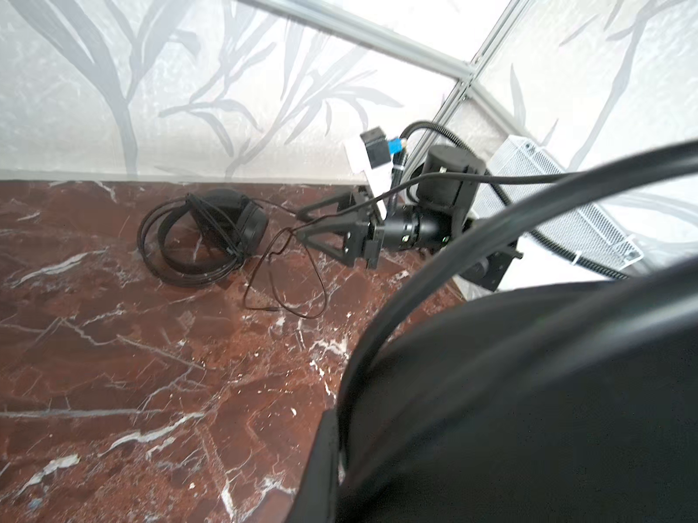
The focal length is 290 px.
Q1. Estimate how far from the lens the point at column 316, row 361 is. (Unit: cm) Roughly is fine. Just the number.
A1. 58

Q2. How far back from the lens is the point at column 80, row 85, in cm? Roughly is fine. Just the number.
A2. 50

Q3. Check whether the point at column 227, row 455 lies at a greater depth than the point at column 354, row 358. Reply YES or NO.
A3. YES.

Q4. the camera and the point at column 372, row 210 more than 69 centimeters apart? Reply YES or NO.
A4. NO.

